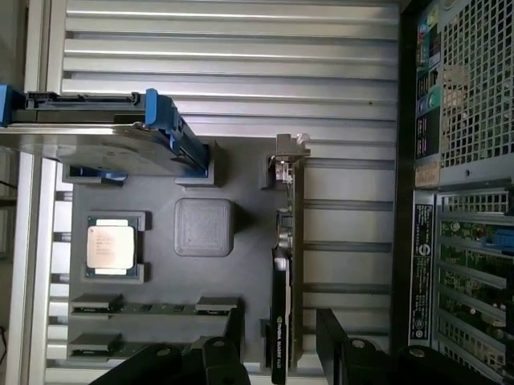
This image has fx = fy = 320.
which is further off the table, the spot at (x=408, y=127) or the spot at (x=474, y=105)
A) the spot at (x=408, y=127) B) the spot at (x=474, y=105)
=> B)
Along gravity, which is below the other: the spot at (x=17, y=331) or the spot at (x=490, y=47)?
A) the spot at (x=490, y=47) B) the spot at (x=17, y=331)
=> B)
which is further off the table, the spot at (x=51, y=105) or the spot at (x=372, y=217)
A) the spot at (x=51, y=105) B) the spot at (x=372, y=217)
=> A)
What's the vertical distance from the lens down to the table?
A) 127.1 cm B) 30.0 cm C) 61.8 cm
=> B)
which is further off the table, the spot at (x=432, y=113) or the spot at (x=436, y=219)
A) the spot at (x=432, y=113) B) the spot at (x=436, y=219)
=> A)
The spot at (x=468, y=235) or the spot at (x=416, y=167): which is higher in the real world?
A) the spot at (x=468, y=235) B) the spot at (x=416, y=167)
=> A)
